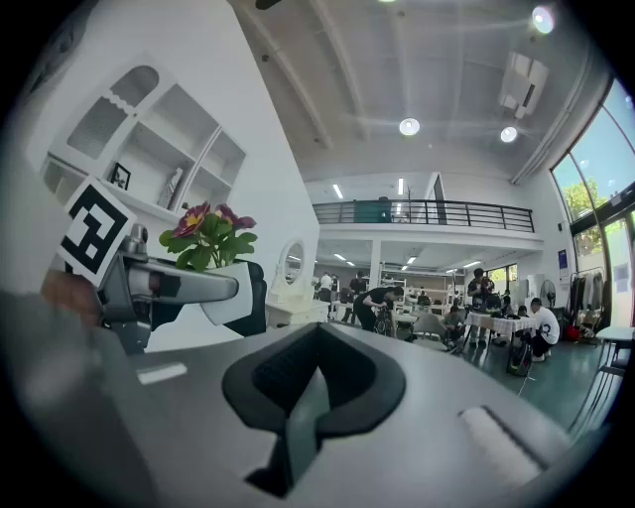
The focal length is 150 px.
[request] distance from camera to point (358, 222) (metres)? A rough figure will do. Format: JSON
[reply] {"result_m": 3.75}
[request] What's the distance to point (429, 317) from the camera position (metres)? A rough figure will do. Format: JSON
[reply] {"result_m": 1.88}
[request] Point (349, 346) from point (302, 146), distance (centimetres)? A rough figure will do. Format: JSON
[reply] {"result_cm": 525}
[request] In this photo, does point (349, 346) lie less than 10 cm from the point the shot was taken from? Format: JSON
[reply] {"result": true}
